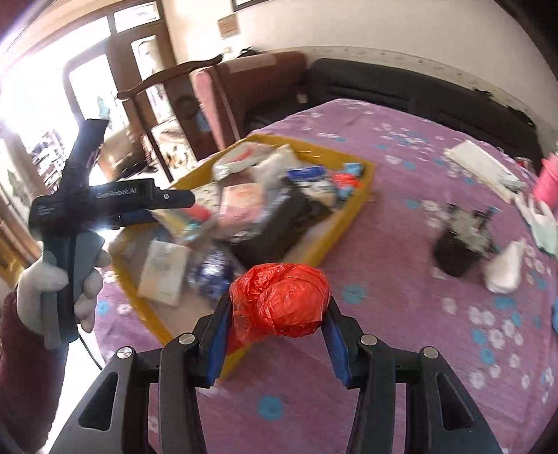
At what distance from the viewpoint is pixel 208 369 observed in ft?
0.200

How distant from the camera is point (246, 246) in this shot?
18.6cm

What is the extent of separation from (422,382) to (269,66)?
5.538 ft

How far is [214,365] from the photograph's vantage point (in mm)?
66

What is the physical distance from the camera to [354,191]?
0.808 feet

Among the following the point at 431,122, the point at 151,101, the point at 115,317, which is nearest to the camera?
the point at 115,317

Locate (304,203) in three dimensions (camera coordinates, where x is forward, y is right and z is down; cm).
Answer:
(22.3, 2.6, -2.4)

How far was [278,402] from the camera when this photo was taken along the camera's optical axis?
0.131 metres

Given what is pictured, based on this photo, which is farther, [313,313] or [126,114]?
[126,114]

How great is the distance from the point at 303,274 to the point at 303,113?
1.768ft

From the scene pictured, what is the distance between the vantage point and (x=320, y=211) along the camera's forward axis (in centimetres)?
23.6

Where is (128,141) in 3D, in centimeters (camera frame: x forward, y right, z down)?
(228.2, -204.1, -120.3)

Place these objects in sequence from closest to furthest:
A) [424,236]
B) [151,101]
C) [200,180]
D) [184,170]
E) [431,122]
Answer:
[424,236], [200,180], [431,122], [184,170], [151,101]

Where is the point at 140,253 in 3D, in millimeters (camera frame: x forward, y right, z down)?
(253, -190, 34)

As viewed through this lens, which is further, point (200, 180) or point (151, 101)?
point (151, 101)

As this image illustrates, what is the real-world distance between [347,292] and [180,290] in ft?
0.550

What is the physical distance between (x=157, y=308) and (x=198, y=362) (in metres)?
0.161

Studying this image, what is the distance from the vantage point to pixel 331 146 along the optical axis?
39.7 cm

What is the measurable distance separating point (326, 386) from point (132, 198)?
0.711 ft

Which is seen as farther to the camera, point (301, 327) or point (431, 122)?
point (431, 122)

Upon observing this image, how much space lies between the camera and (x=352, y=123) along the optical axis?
1.571ft

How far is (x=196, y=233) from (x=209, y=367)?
0.611 feet

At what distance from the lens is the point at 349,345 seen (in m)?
0.070
